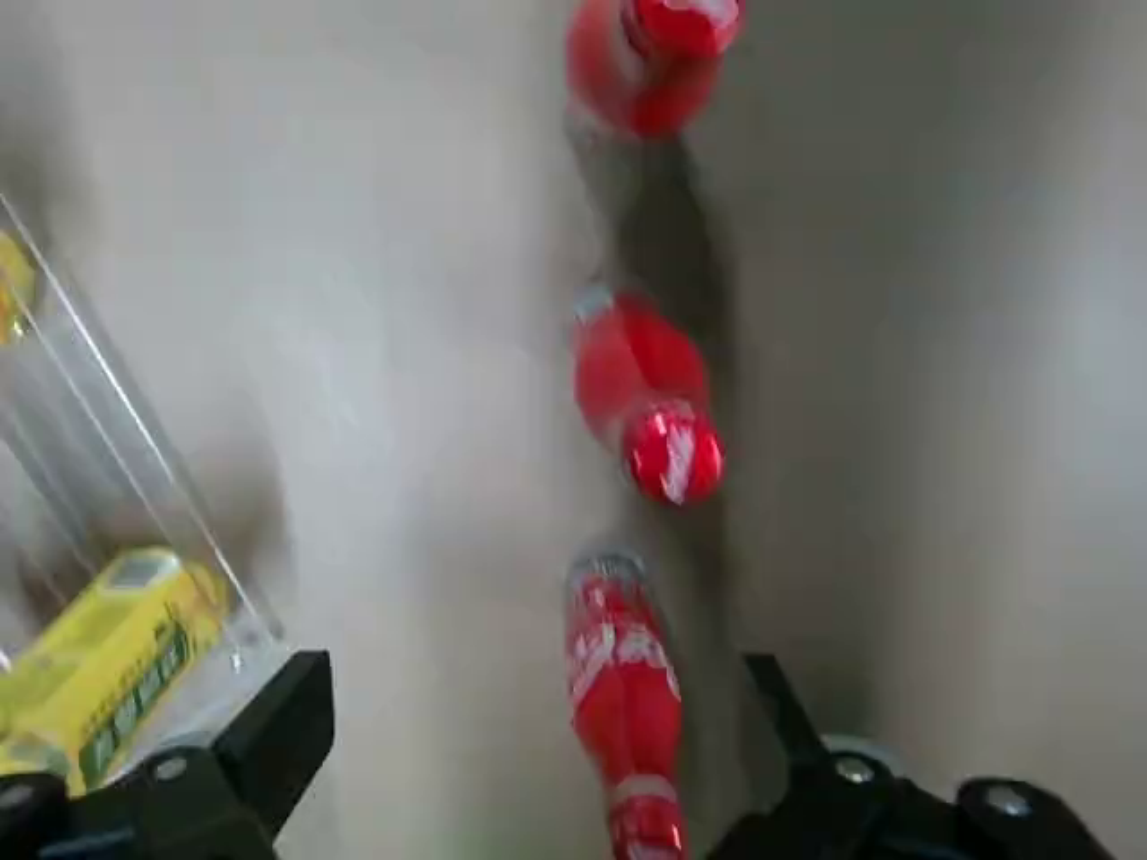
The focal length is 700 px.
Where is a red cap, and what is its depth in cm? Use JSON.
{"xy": [671, 447], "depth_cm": 19.6}
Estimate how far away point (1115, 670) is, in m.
0.465
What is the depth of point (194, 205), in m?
0.339
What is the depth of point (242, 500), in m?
0.394
